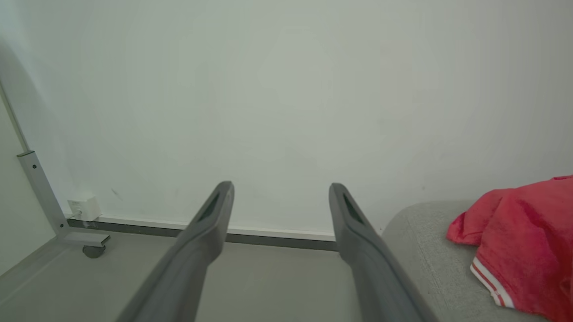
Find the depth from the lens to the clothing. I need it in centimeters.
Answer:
The clothing sits about 23.4 cm away.
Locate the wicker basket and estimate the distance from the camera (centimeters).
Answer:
I don't see the wicker basket anywhere in the frame.
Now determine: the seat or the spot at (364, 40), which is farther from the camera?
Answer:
The spot at (364, 40) is the farther one.
